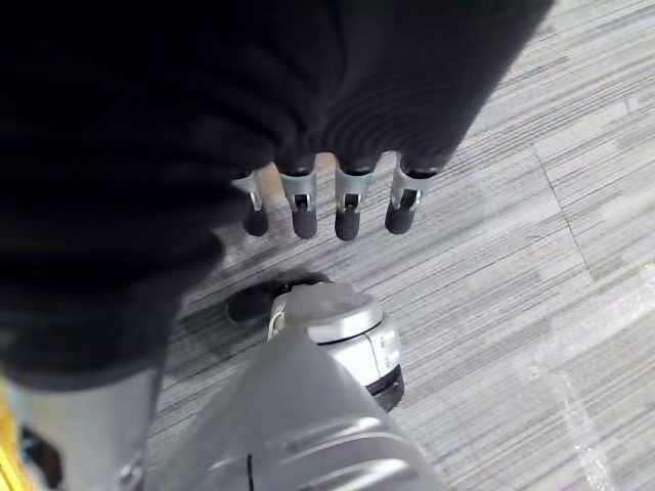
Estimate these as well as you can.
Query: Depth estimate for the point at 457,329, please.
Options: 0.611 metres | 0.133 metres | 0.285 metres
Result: 0.611 metres
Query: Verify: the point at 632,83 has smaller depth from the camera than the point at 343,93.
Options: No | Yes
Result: No
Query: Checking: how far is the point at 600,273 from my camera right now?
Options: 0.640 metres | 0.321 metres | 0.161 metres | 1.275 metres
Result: 0.640 metres
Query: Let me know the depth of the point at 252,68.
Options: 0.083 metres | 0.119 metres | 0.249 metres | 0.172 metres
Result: 0.083 metres
